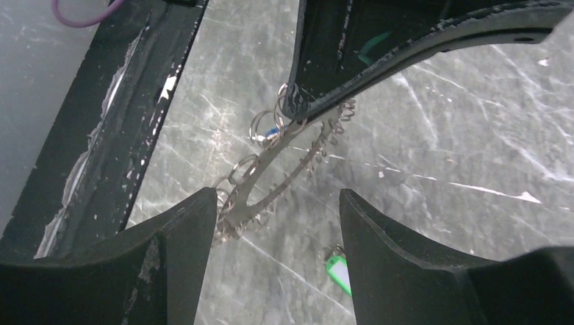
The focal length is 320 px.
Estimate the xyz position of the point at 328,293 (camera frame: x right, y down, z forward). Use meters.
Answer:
(0.041, 0.131, 0.322)

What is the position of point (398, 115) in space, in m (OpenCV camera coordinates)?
(0.131, -0.056, 0.373)

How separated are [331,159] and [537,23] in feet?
0.83

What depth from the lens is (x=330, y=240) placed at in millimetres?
335

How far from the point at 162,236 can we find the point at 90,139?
0.33 metres

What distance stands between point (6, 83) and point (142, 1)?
0.622 ft

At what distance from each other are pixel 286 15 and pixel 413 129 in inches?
8.48

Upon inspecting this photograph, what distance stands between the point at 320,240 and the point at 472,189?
17.8cm

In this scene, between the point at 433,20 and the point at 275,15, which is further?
the point at 275,15

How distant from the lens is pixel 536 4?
10.4 centimetres

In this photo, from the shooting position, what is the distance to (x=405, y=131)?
367mm

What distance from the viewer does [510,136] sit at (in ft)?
1.20

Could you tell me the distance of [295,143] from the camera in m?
0.36

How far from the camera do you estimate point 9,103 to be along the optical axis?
370 millimetres

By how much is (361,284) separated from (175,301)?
60 mm

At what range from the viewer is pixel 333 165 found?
1.168 feet

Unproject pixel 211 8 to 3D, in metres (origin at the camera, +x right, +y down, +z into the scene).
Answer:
(-0.099, -0.201, 0.411)

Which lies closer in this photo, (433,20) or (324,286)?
(433,20)

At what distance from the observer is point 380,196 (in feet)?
1.14

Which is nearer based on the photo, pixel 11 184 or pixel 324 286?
pixel 324 286

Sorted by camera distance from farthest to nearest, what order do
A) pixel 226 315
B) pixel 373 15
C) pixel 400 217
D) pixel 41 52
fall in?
pixel 41 52
pixel 400 217
pixel 226 315
pixel 373 15

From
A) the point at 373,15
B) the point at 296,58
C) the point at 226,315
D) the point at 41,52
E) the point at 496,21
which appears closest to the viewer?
the point at 496,21

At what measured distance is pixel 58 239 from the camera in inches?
13.02
